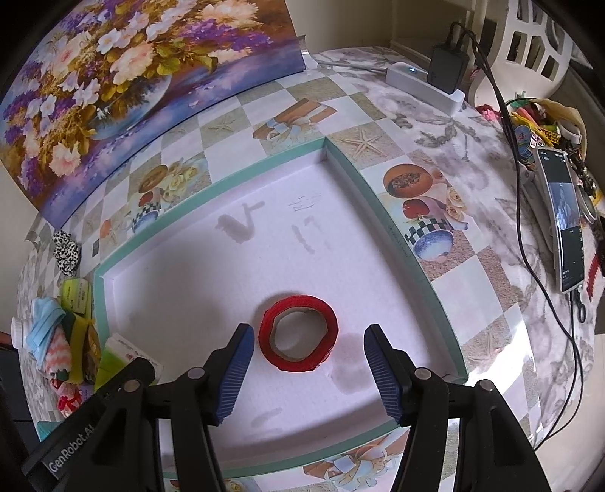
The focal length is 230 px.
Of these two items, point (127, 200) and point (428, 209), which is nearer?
point (428, 209)

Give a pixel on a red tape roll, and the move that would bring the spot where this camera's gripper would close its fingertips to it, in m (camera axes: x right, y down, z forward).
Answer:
(299, 333), offset (-0.007, 0.014, 0.042)

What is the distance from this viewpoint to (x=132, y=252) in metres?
0.20

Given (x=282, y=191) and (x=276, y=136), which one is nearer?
(x=282, y=191)

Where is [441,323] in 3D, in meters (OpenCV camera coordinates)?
(0.096, 0.040, 0.141)

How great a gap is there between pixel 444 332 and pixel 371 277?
0.233 ft

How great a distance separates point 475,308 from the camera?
0.16 meters

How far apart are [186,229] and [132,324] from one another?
4.65 inches

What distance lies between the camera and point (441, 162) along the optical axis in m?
0.20

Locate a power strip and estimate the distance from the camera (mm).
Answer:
[424, 83], 213 mm

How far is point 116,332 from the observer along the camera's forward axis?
0.612ft

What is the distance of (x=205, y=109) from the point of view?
277 mm

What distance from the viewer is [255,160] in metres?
0.23

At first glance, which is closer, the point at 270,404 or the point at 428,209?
the point at 270,404

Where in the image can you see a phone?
[567, 220]

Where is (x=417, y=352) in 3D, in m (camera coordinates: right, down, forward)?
(0.085, 0.066, 0.156)

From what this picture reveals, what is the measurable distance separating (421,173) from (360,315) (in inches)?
6.04

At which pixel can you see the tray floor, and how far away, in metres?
(212,273), 0.194 metres

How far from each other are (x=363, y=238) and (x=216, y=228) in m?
0.14

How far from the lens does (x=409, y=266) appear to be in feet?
0.53

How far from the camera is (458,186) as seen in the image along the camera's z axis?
0.629 feet
